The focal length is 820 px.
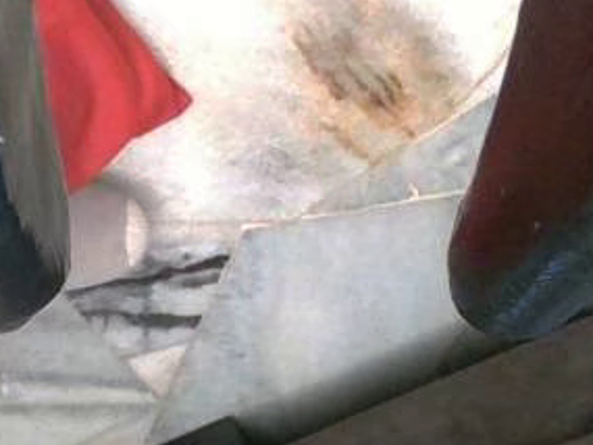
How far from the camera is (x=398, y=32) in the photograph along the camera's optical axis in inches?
27.33

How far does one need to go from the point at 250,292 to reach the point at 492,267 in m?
0.730

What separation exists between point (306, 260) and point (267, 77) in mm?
201

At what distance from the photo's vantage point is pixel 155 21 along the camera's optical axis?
64.1cm

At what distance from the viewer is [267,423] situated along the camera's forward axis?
0.941 metres

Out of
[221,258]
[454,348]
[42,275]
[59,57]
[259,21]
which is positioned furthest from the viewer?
[454,348]

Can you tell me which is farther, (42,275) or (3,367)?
(3,367)

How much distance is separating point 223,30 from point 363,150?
6.81 inches

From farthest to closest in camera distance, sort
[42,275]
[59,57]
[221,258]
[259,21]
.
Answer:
[221,258] > [259,21] > [59,57] > [42,275]

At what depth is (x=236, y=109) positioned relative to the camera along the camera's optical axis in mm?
701

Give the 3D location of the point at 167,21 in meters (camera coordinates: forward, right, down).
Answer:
(0.644, -0.101, -0.155)

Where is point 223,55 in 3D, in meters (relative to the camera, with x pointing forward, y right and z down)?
(0.670, -0.060, -0.133)

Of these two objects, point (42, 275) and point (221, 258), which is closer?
point (42, 275)

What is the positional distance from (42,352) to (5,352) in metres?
0.038

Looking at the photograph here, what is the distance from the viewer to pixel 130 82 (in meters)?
0.608

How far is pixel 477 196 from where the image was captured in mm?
104

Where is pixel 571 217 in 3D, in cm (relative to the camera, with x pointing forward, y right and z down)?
(8.1, 2.5, 0.0)

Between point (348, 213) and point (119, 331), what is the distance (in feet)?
0.845

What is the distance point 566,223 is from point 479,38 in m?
0.661

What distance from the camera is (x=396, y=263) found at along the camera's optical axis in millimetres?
838

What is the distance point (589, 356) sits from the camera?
0.780m

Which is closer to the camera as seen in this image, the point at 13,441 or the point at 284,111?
the point at 284,111

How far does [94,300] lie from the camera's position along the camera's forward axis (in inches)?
30.95
